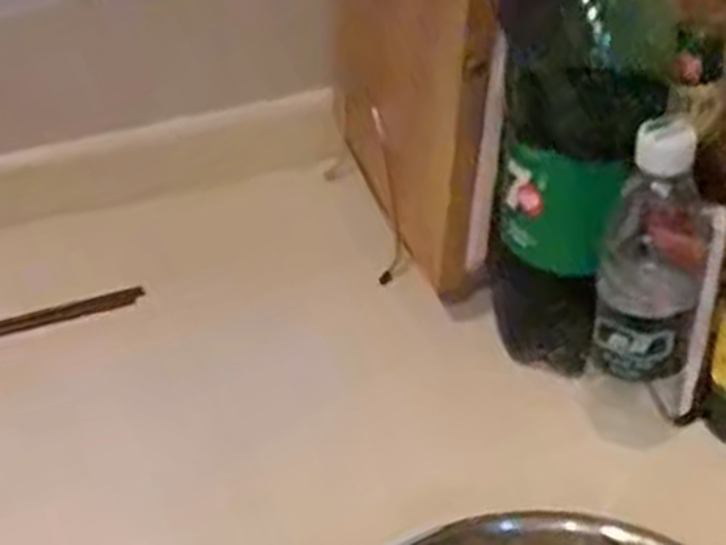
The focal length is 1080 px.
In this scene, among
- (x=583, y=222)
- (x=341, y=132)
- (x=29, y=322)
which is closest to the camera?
(x=583, y=222)

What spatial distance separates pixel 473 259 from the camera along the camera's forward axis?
0.783 metres

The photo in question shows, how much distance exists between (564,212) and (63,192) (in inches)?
18.76

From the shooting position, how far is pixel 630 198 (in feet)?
2.195

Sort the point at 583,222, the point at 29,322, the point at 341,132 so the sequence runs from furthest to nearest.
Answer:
the point at 341,132 → the point at 29,322 → the point at 583,222

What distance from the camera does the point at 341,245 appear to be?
1.039 metres

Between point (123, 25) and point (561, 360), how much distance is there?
1.541ft

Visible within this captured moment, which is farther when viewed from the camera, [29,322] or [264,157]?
[264,157]

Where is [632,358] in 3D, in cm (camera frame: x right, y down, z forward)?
(16.6, 5.4, 67.8)

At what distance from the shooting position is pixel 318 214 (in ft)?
3.328

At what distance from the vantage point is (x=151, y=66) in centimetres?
99.8

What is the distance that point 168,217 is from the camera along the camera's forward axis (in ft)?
3.273

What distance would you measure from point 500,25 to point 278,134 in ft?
1.147

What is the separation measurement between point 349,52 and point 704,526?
55.9 centimetres

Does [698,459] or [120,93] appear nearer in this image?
[698,459]

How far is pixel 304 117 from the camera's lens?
962 millimetres

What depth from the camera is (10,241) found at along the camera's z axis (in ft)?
3.169

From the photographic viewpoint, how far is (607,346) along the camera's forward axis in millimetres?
680

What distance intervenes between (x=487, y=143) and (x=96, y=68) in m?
0.408

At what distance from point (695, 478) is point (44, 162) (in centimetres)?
58.5

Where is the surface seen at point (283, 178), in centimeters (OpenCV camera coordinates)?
(-7.4, -8.7, 99.4)

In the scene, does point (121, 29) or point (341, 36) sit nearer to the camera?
point (121, 29)

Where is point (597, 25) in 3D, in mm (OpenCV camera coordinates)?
(136, -143, 638)
